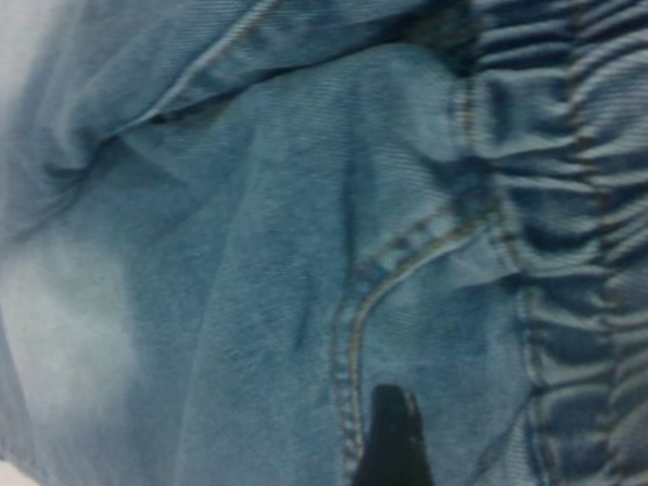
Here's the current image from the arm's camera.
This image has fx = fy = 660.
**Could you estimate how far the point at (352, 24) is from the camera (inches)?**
Maybe 6.5 in.

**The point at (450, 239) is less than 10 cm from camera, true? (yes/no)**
No.

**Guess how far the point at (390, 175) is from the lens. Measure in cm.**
The camera is 16.0 cm from the point at (390, 175).

